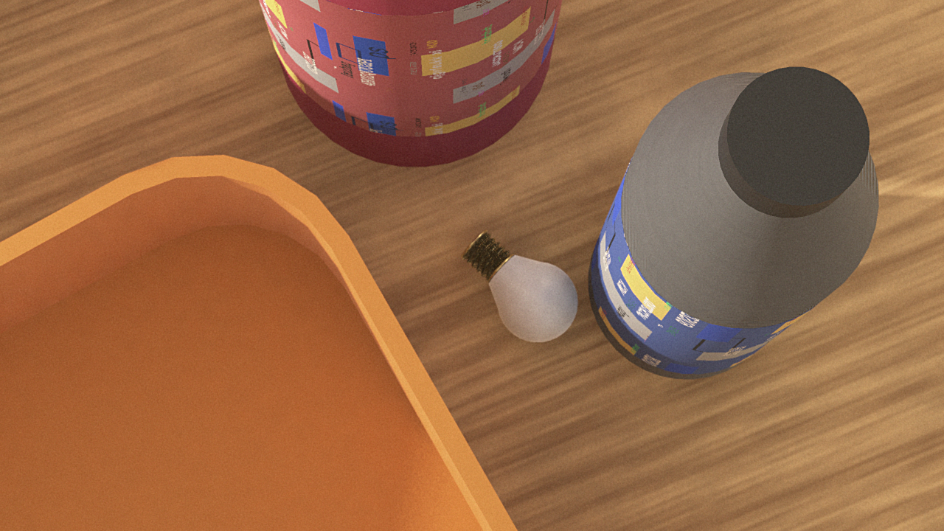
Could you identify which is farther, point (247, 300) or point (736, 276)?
point (247, 300)

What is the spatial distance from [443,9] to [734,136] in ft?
0.26

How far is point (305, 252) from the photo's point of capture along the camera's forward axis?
1.863 ft

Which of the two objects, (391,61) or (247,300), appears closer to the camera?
(391,61)

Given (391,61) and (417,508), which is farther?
(417,508)

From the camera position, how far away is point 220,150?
1.890 ft

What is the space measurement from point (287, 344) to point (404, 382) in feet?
0.20

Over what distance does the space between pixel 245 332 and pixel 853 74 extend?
0.683 feet

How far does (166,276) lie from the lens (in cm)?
56.6

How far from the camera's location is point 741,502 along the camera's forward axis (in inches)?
22.01

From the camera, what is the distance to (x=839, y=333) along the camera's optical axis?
568mm

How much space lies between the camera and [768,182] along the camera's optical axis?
383 mm

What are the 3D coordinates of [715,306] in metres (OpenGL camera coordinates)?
(0.058, -0.010, -0.435)

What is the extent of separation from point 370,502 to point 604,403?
78 millimetres

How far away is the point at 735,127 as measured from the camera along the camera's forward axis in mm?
385

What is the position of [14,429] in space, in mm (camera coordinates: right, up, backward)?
(-139, -50, -557)

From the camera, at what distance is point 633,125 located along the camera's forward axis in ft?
1.90
